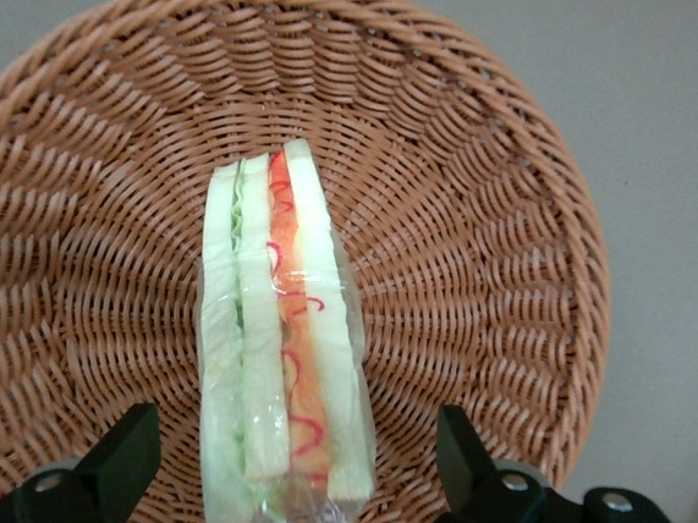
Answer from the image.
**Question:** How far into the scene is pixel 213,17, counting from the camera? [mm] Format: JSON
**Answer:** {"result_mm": 189}

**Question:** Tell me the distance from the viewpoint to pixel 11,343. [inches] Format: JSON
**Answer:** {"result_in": 8.4}

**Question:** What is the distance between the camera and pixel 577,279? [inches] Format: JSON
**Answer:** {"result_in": 8.0}

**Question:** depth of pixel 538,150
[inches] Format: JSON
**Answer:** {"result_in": 7.7}

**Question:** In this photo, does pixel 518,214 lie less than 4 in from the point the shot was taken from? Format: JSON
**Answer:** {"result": false}

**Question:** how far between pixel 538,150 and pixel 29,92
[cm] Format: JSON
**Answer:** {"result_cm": 20.3}

